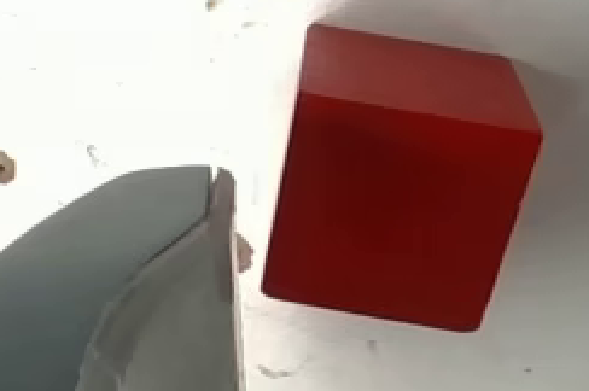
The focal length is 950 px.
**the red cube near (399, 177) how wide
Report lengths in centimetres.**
4.0 cm.

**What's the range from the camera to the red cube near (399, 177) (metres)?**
0.156 m.

